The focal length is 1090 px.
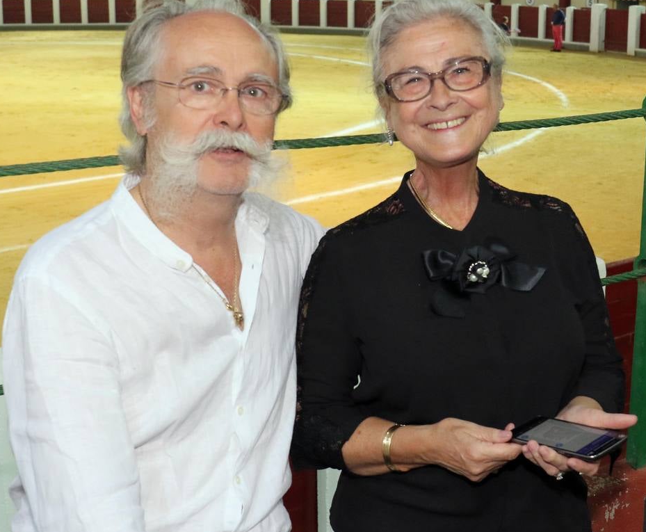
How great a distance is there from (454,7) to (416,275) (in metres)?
0.45

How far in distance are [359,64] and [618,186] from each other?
342 inches

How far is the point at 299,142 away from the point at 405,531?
0.83 m

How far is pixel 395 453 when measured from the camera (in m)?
1.69

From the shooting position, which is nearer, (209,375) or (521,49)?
(209,375)

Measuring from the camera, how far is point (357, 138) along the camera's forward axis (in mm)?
2319

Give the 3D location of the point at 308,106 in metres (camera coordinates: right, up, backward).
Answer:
(-0.16, 1.74, -11.79)

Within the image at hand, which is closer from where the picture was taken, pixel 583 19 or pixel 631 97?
pixel 631 97

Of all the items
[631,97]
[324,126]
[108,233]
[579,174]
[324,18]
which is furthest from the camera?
[324,18]

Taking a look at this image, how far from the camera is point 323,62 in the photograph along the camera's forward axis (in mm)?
16907

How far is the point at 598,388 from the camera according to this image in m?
1.84

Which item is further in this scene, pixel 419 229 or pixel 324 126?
pixel 324 126

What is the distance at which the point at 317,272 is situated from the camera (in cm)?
176

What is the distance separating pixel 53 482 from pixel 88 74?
14248 mm

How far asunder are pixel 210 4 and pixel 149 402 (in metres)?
0.63

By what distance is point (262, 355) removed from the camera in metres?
1.69

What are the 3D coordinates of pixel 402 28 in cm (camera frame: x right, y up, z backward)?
(13, 39, -178)

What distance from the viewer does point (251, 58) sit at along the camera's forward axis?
167 centimetres

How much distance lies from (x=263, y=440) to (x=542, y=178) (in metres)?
6.90

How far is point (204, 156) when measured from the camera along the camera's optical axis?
163cm

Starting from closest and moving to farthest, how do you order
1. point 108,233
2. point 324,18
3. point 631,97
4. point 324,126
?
point 108,233 < point 324,126 < point 631,97 < point 324,18

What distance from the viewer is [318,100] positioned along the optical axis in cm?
1226

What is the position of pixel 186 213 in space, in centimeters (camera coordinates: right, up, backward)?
(-21, 8, -166)
